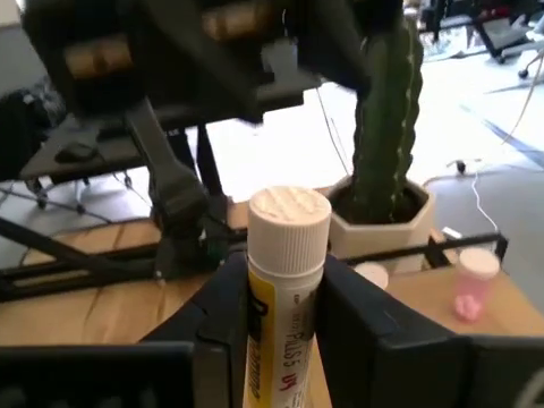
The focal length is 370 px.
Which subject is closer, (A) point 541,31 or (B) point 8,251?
(B) point 8,251

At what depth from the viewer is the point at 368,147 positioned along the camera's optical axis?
42.5 cm

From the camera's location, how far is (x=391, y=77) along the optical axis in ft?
1.25

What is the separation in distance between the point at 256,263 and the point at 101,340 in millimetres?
535

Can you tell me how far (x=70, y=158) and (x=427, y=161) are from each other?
2052mm

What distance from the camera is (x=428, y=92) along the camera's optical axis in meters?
3.16

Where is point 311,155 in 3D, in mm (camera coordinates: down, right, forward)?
(-337, 268, 2609)

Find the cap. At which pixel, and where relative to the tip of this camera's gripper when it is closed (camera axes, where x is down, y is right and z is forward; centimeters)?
(289, 236), offset (-1.1, 0.1, -3.0)

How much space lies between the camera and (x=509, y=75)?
10.271 feet

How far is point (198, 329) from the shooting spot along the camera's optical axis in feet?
0.20

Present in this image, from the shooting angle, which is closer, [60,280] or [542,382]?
[542,382]

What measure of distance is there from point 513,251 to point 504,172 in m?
0.63

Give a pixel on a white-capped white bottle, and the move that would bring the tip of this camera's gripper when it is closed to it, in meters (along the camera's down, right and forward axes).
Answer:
(286,261), offset (-0.006, 0.001, -0.027)

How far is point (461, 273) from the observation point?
0.965 feet

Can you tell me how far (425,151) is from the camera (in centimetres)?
242.4

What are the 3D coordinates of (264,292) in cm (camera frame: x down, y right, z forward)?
(2.1, -0.2, 8.7)

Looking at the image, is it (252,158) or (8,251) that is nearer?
(8,251)

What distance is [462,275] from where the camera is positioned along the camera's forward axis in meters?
0.29

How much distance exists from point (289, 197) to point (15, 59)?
280.8 centimetres
